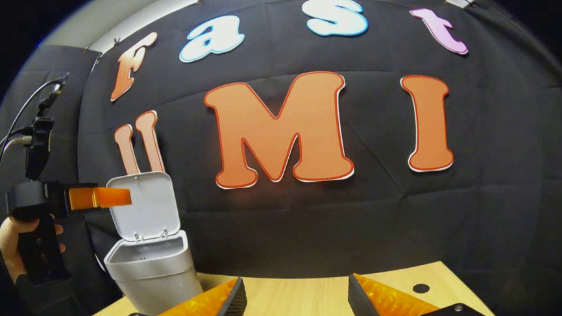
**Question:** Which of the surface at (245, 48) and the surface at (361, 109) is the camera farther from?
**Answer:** Checking the surface at (245, 48) against the surface at (361, 109), the farther from the camera turns out to be the surface at (245, 48).

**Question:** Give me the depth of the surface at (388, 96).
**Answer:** From the lens, the surface at (388, 96) is about 46.4 cm away.

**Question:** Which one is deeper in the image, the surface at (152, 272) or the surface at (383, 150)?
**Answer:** Comparing how far the surface at (383, 150) and the surface at (152, 272) are from the camera, the farther is the surface at (383, 150).

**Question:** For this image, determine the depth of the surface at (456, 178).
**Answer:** Relative to the camera, the surface at (456, 178) sits at a depth of 41.6 cm.

